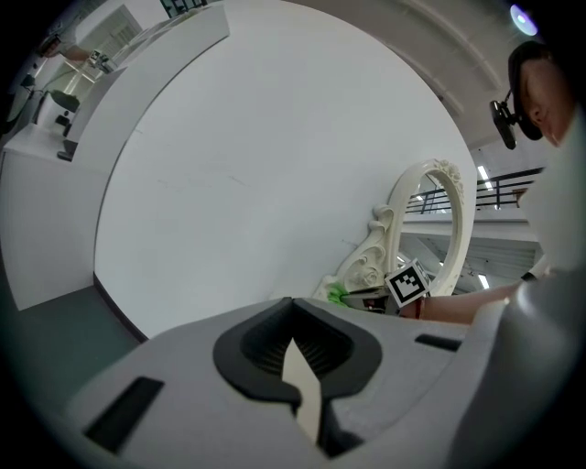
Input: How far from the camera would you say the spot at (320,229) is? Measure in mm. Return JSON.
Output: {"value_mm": 436}
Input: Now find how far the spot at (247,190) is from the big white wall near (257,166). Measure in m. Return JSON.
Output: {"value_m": 0.086}
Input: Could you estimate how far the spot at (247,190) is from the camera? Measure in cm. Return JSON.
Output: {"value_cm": 41.6}
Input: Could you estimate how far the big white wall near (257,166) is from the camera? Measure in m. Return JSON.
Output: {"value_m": 0.416}
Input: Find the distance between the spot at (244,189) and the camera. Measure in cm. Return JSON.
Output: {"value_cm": 41.5}
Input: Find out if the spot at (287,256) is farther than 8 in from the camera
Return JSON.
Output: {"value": true}
